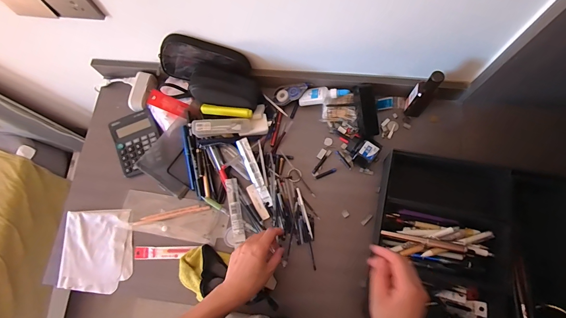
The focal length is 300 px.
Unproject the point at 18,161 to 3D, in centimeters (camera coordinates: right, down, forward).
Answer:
(-93.5, 0.8, 106.7)

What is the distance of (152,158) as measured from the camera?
671 mm

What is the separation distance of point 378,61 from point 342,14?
11.8 centimetres

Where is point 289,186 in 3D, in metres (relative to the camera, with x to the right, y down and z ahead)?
(0.015, 0.059, 0.638)

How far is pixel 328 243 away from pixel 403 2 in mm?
480

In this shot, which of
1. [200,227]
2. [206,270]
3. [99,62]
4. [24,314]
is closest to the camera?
[206,270]

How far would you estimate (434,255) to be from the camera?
0.51 metres

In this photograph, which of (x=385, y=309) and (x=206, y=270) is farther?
(x=206, y=270)

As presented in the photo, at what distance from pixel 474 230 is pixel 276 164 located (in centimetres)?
38.6

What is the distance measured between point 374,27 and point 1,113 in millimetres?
1149

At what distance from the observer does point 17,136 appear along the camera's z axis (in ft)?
3.51

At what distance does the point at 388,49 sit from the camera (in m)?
0.61

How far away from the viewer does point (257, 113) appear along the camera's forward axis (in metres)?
0.65

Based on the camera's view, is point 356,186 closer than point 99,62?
Yes

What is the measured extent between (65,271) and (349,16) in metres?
0.78

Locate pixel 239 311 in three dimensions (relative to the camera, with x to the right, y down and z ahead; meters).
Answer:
(-0.078, 0.277, 0.547)

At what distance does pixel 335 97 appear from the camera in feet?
2.14

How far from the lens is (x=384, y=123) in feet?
2.17

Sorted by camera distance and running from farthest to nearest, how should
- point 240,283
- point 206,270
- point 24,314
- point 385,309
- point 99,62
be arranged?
point 24,314, point 99,62, point 206,270, point 240,283, point 385,309

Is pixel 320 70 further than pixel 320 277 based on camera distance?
Yes

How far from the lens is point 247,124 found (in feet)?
2.09

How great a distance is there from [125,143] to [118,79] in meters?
0.17

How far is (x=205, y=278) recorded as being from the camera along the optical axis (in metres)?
0.56
